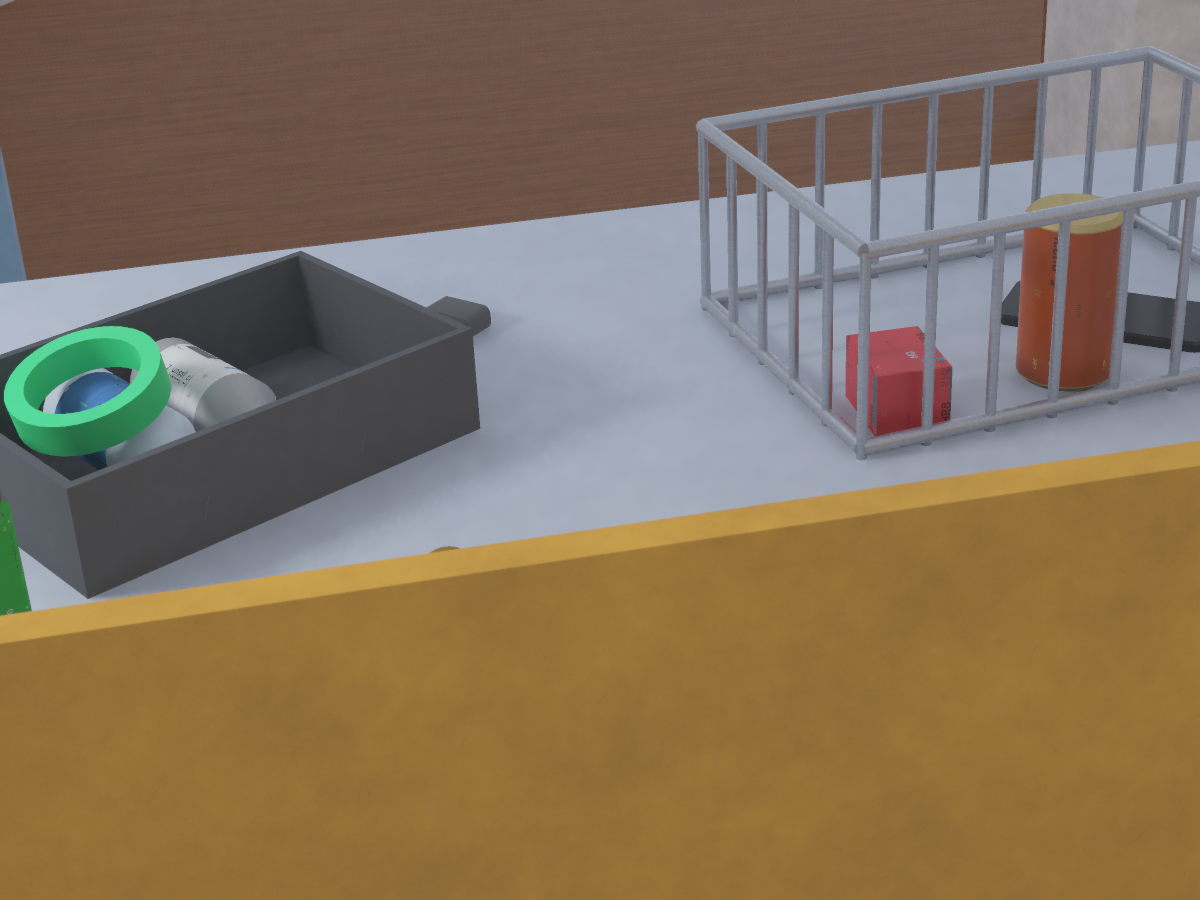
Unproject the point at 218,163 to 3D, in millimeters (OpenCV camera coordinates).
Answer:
(-756, -568, 3962)

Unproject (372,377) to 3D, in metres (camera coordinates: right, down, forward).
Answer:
(-0.146, -0.046, 1.280)

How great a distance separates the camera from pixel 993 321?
4.217 ft

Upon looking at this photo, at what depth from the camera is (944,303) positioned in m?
1.507

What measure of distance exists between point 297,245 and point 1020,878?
2807mm

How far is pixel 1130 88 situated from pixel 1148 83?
1.142 meters

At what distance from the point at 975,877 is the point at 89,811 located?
391mm

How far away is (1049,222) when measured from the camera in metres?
1.263

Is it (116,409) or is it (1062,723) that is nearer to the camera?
(1062,723)

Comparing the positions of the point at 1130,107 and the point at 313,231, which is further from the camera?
the point at 313,231

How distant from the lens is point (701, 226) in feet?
4.867

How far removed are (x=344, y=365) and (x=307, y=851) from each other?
2.216 ft

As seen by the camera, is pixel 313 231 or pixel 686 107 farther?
pixel 686 107

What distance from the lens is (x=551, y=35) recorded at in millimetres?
4641

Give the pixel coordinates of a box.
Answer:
(898, 380)

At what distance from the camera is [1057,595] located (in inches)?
33.00

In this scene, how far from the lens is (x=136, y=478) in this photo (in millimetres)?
1182

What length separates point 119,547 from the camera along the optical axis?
119.0 cm
